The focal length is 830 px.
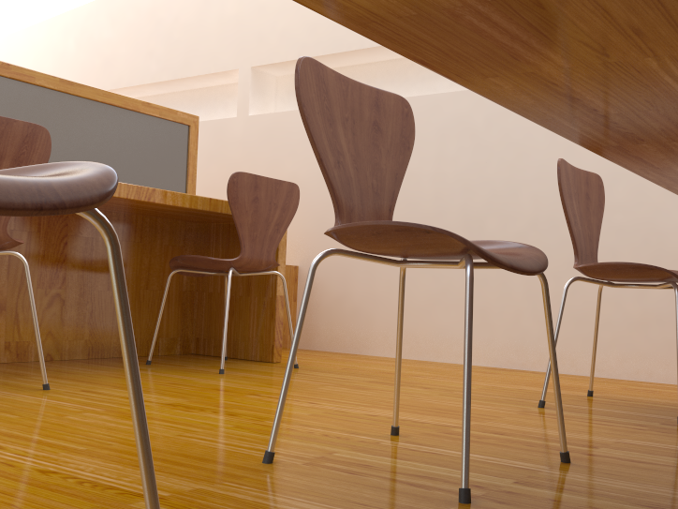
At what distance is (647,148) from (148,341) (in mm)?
2338

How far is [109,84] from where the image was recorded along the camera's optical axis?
5111mm

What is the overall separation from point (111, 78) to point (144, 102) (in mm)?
1915

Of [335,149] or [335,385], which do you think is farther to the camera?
[335,385]

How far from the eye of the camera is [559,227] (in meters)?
3.43

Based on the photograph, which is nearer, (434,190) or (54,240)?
(54,240)

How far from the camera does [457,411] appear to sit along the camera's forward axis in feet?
6.93

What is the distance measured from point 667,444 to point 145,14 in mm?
4125

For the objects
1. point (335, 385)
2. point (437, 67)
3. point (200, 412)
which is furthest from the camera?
point (335, 385)

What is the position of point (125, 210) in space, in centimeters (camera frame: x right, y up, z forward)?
(-79, 16, 307)

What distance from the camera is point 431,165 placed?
149 inches

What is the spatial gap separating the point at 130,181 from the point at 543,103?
2.42 metres

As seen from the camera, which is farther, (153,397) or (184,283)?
(184,283)

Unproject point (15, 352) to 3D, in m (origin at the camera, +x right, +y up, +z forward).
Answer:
(-1.11, -0.34, 2.82)

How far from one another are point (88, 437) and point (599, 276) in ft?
4.63

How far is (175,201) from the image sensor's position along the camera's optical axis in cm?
282

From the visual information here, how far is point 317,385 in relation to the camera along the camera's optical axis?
2541 millimetres

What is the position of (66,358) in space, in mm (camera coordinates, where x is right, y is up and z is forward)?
(-993, -378, 2993)

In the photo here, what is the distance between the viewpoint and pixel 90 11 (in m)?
5.26

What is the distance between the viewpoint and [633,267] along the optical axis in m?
2.17

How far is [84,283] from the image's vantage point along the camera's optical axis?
306cm

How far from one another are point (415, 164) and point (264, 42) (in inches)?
46.0

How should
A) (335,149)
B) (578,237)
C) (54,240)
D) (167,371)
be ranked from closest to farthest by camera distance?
(335,149) → (578,237) → (167,371) → (54,240)
